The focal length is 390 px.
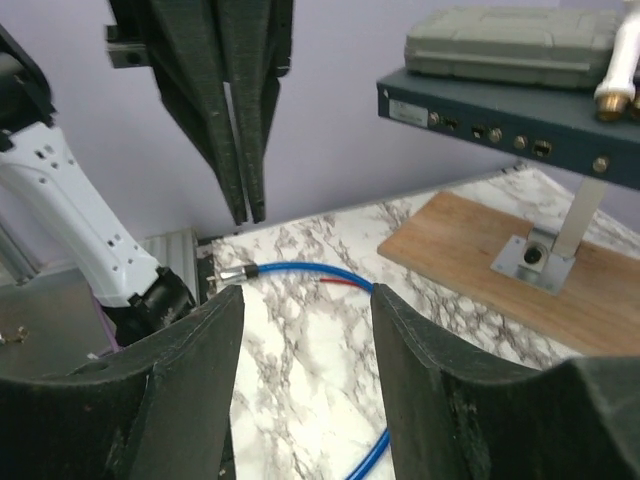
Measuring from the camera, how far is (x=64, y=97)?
1.854 feet

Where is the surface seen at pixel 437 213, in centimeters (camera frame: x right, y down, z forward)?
(21.6, -5.4, 73.7)

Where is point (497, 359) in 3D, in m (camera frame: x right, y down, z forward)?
(0.035, 0.023, 0.077)

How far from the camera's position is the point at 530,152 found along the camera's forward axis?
0.366 metres

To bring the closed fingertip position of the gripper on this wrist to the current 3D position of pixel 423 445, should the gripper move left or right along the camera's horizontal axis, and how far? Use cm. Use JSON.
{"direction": "right", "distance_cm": 2.5}

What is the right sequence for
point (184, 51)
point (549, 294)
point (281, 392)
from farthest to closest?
point (549, 294), point (281, 392), point (184, 51)

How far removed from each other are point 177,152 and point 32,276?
1.137 feet

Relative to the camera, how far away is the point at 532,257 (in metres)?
0.578

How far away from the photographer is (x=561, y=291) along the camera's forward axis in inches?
22.56

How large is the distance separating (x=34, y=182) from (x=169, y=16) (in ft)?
1.043

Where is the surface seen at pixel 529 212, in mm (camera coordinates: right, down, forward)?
(393, -56, 741)

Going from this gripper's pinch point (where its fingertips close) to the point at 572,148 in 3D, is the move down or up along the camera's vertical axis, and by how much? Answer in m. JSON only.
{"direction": "up", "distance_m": 0.101}

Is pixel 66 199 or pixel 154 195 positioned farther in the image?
pixel 154 195

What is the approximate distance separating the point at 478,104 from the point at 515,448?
1.276ft

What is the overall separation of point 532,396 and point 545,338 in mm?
575

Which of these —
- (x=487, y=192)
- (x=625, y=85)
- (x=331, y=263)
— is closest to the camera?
(x=625, y=85)

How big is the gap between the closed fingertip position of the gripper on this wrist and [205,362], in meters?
0.056

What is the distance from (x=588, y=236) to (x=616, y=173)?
0.416 meters

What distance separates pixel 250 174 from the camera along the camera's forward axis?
0.442ft

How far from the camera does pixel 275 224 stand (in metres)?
0.772

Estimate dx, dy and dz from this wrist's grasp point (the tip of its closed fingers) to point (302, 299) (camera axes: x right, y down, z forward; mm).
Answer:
(-25, 70, 466)

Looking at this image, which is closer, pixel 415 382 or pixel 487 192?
pixel 415 382

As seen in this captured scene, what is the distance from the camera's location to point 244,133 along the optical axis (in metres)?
0.131

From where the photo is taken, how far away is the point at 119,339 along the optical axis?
1.538 ft

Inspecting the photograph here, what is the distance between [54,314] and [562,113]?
739mm

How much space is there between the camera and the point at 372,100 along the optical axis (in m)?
0.716

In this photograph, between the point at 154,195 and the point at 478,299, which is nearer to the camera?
the point at 478,299
